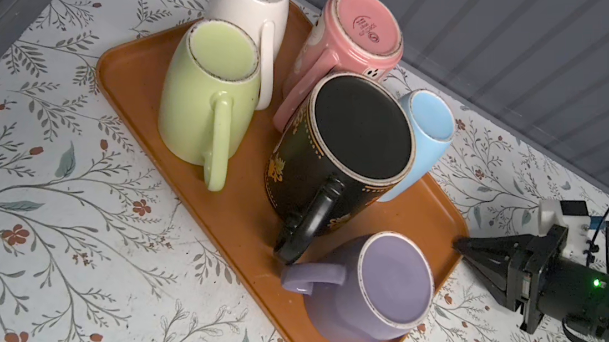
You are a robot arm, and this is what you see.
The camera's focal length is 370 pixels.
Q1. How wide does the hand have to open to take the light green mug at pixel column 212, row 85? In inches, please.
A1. 2.9 in

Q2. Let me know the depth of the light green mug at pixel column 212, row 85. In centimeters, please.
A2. 27.7 cm

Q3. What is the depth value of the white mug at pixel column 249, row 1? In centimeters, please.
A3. 32.1 cm

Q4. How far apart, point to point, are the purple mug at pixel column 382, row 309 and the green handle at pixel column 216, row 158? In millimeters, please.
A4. 178 mm

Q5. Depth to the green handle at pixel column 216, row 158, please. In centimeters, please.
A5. 30.3 cm

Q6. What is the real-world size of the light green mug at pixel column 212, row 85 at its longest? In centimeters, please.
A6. 11.9 cm

